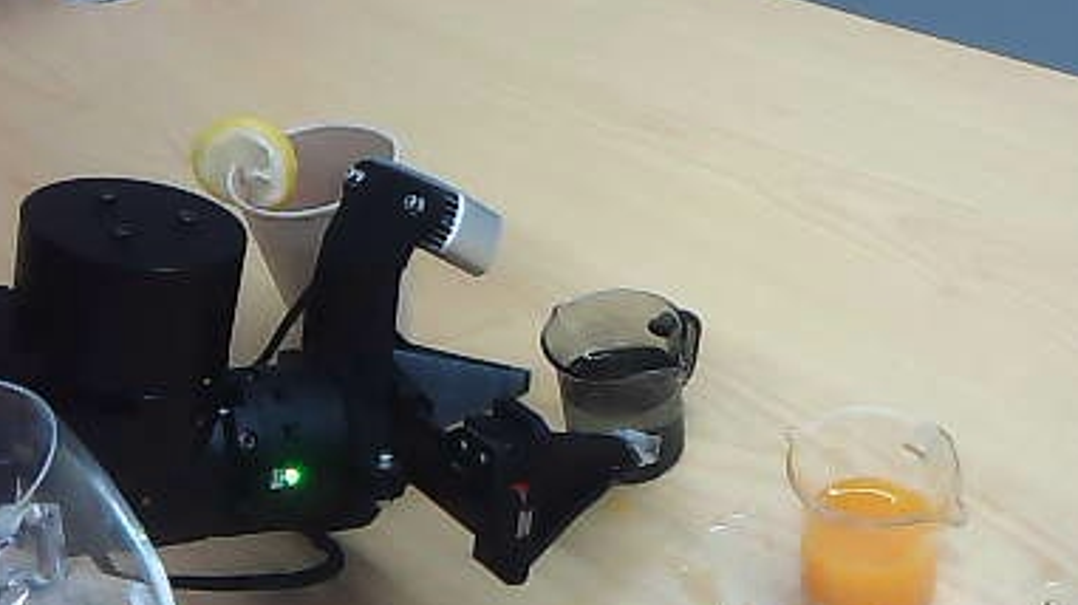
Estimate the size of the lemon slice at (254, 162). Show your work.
Physical size: about 4.4 cm
Endpoints: (193, 162), (295, 162)
Apparent size = 295 - 193 = 102 px
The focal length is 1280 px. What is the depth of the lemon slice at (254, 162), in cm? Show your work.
Depth = focal length * physical size / apparent size = 1280 * 4.4 / 102 = 55.2 cm
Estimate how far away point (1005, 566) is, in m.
0.490
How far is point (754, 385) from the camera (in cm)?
57.8
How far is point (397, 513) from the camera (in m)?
0.530
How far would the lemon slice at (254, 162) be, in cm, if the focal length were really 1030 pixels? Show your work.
Depth = focal length * physical size / apparent size = 1030 * 4.4 / 102 = 44.4 cm
